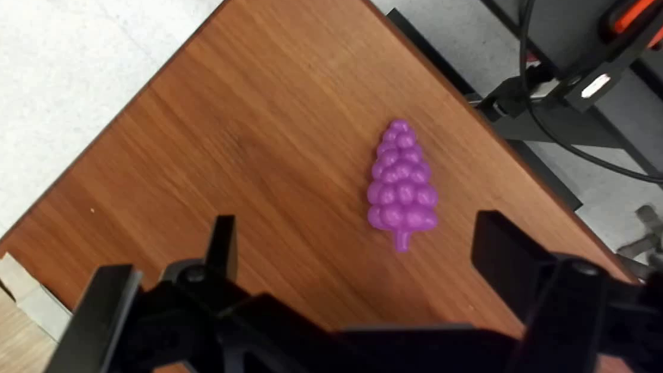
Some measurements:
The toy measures 37 millimetres across.
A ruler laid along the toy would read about 86 millimetres.
